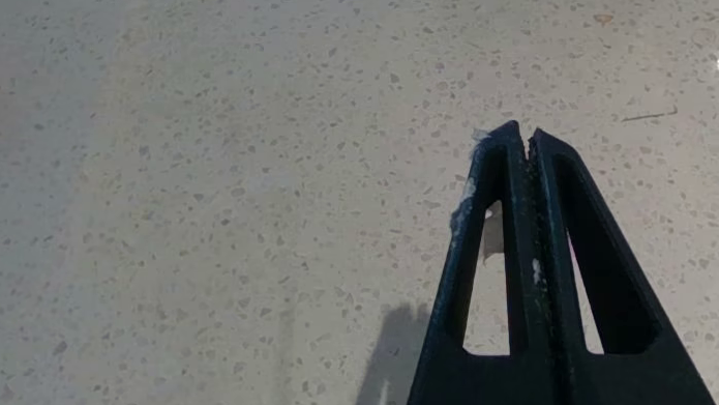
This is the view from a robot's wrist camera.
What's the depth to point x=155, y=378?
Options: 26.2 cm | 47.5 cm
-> 26.2 cm
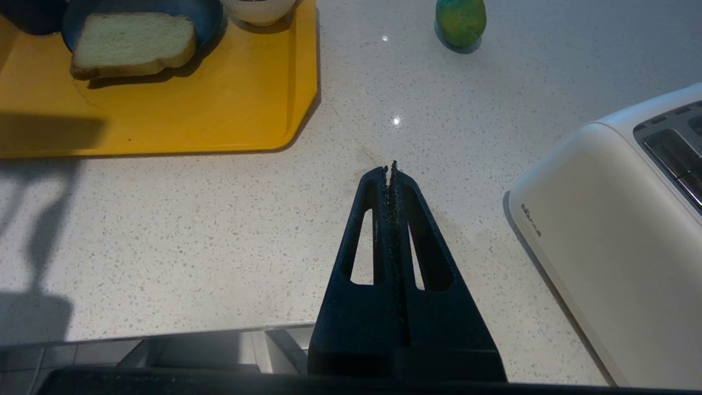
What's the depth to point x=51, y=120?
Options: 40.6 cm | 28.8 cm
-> 40.6 cm
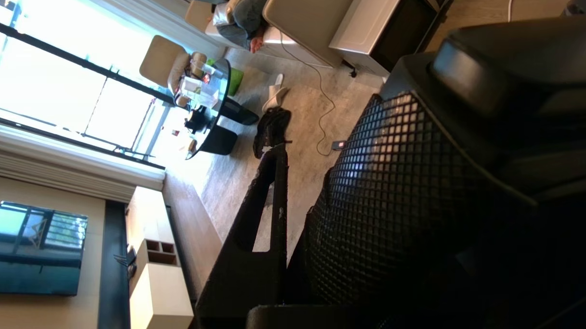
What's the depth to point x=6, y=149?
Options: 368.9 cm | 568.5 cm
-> 368.9 cm
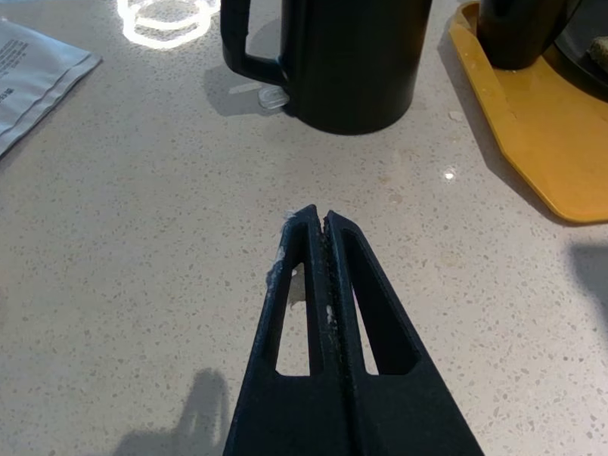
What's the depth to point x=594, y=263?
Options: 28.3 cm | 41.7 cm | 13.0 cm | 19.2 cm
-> 41.7 cm
